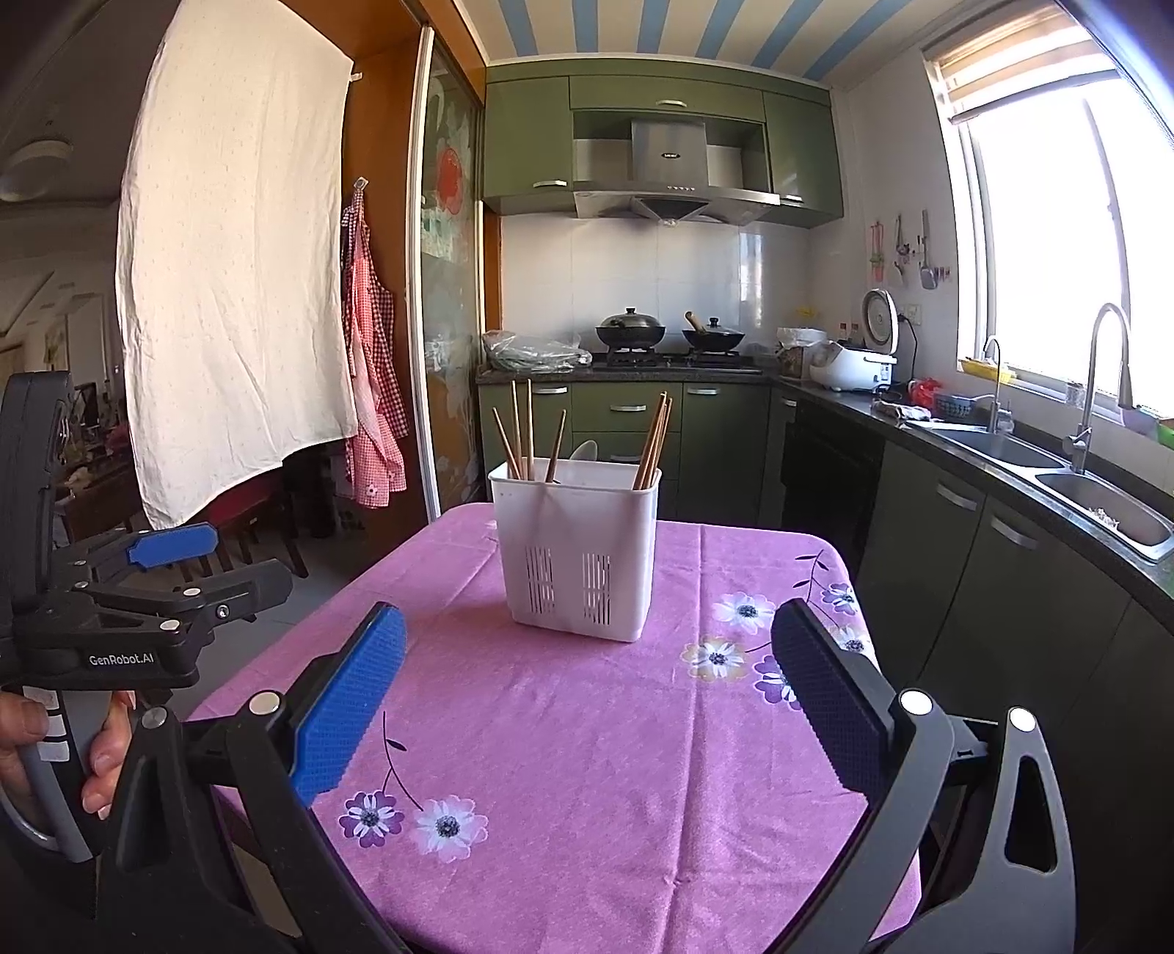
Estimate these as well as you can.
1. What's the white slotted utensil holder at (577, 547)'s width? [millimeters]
139 mm
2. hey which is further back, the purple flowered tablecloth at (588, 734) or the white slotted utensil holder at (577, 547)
the white slotted utensil holder
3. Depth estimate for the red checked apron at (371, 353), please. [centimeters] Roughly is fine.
127 cm
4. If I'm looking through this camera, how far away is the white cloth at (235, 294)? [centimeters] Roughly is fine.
79 cm
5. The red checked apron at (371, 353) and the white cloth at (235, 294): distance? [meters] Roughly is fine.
0.52 m
